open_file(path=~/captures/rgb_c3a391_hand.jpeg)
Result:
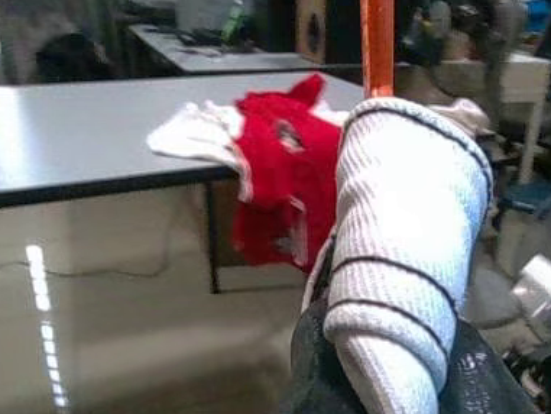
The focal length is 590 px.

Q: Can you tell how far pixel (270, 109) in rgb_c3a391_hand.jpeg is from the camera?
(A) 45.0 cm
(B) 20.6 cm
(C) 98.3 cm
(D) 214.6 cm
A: C
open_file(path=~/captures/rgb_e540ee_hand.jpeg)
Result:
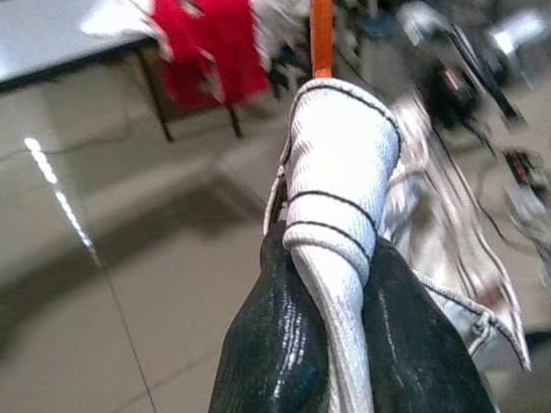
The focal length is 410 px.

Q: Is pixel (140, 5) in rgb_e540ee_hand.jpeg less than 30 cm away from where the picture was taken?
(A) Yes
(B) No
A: B
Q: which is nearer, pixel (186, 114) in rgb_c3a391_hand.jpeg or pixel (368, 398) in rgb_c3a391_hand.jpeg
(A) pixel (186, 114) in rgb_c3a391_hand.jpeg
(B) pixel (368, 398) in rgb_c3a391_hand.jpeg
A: B
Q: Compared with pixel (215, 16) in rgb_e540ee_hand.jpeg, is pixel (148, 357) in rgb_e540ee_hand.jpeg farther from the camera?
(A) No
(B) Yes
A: B
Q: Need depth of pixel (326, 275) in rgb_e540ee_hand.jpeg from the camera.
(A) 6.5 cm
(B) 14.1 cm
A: A
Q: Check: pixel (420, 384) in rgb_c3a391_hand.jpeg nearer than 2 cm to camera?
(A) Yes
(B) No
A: B
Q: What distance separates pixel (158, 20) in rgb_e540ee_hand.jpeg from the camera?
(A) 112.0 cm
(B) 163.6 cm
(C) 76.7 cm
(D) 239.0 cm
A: C
